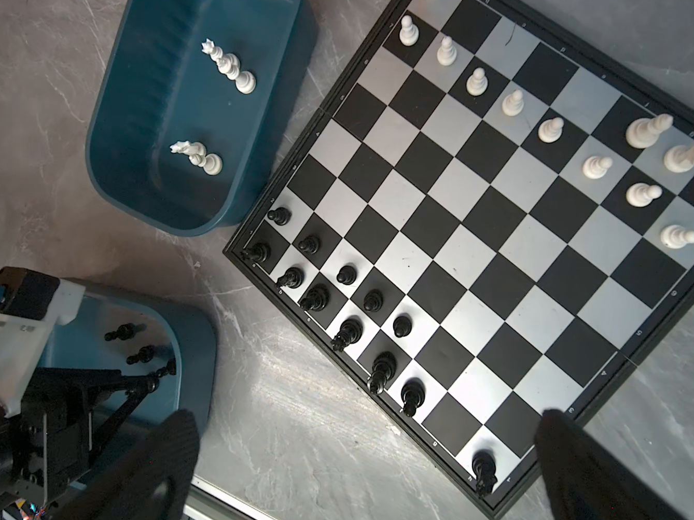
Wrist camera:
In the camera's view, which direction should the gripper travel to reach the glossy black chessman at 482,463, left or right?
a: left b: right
b
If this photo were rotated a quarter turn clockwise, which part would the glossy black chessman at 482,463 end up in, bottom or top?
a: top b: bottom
b
